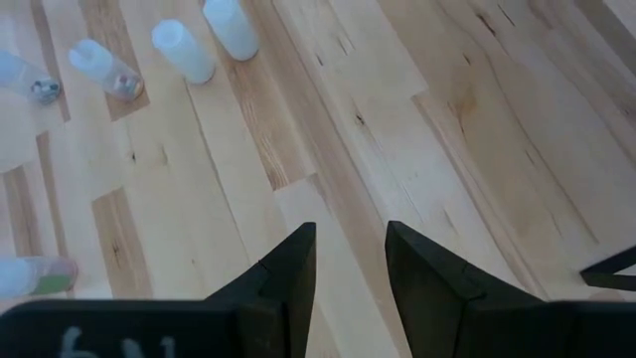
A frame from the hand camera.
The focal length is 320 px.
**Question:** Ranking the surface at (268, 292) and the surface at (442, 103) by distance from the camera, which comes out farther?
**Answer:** surface at (442, 103)

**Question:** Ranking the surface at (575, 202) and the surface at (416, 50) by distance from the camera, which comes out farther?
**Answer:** surface at (416, 50)

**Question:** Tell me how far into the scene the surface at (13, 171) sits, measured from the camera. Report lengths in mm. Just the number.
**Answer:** 343

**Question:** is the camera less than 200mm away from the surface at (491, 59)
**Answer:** No.

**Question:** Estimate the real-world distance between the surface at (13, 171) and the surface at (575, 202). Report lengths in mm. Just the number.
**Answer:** 548

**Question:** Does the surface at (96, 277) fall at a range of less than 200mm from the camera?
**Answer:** No.

